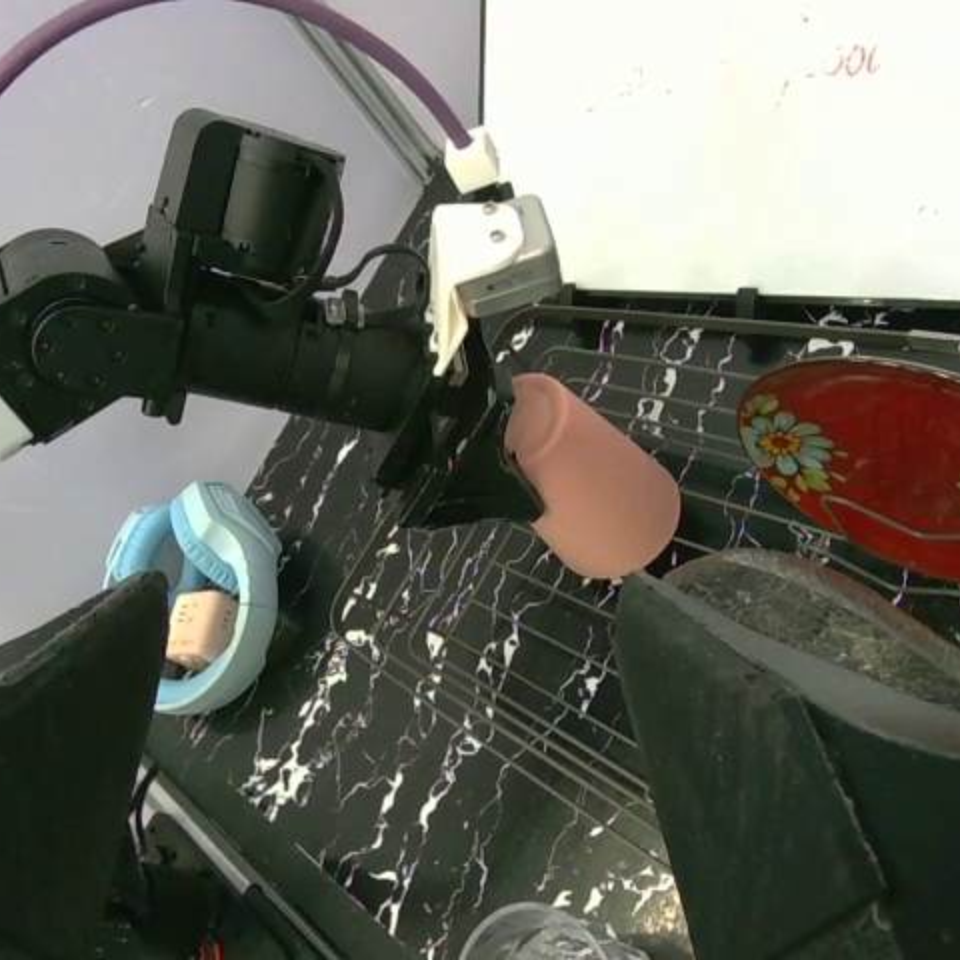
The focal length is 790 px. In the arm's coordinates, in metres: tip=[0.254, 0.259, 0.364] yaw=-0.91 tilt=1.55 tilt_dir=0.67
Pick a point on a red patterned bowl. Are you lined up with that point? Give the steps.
Red patterned bowl: at (897, 455)
Where the gripper would land, going straight down: (829, 894)
Offset right in the picture ≈ 0.103 m
Offset up in the picture ≈ 0.153 m
Picture right, in the arm's axes = (cos(yaw), sin(yaw)) = (cos(-0.91), sin(-0.91)) = (0.614, -0.790)
Picture up, in the arm's axes = (-sin(yaw), cos(yaw)) = (0.790, 0.614)
Move = offset right * picture right + offset up * picture up = 0.103 * (0.614, -0.790) + 0.153 * (0.790, 0.614) = (0.184, 0.013) m
Goal = tip + move = (0.254, 0.259) + (0.184, 0.013) = (0.438, 0.272) m
Distance to move = sqrt(0.184^2 + 0.013^2) = 0.184 m
Lined up (within 0.02 m)? 0.184 >= 0.02, so no
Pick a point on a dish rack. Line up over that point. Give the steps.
Dish rack: at (471, 619)
Where the gripper would land, going straight down: (829, 894)
Offset right in the picture ≈ -0.177 m
Offset up in the picture ≈ 0.203 m
Picture right, in the arm's axes = (cos(yaw), sin(yaw)) = (cos(-0.91), sin(-0.91)) = (0.614, -0.790)
Picture up, in the arm's axes = (-sin(yaw), cos(yaw)) = (0.790, 0.614)
Move = offset right * picture right + offset up * picture up = -0.177 * (0.614, -0.790) + 0.203 * (0.790, 0.614) = (0.052, 0.264) m
Goal = tip + move = (0.254, 0.259) + (0.052, 0.264) = (0.306, 0.523) m
Distance to move = sqrt(0.052^2 + 0.264^2) = 0.269 m
Already lined up (within 0.02 m)? 0.269 >= 0.02, so no
